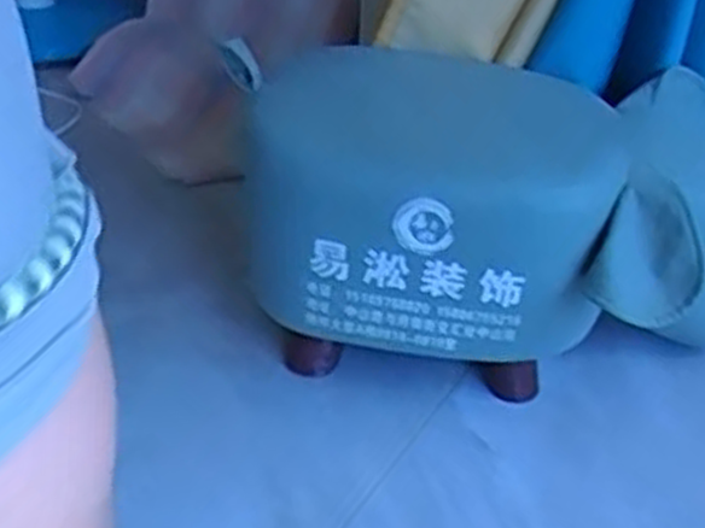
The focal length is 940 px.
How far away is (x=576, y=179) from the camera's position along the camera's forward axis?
27.03 inches

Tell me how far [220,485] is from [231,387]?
4.30 inches

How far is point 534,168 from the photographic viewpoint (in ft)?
2.32

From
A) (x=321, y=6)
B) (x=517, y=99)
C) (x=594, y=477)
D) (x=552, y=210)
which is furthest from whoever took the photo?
(x=321, y=6)

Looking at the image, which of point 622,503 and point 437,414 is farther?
point 437,414

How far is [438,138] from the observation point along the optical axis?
2.407ft

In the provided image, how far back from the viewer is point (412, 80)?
0.82 m

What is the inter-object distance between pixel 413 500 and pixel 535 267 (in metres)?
0.20

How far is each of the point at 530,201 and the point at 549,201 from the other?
1.4cm

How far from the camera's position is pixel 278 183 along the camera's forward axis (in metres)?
0.73

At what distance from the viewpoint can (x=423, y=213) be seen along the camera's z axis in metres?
0.68

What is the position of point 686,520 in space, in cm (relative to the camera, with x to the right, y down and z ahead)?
(25.6, 19.9, 70.4)

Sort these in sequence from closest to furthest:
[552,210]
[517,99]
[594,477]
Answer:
1. [552,210]
2. [594,477]
3. [517,99]

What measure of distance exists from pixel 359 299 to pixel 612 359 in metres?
0.26

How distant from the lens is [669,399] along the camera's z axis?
807 mm

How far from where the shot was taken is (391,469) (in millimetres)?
751

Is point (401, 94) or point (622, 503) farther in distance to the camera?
point (401, 94)

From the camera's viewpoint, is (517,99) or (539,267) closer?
(539,267)

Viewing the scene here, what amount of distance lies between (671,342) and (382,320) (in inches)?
11.43

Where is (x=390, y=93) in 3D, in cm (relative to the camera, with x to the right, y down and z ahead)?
(3.2, -14.3, 79.4)

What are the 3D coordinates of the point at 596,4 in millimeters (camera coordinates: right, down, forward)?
(208, -223, 782)

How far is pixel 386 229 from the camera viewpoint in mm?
691

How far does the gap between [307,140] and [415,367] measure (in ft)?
0.77
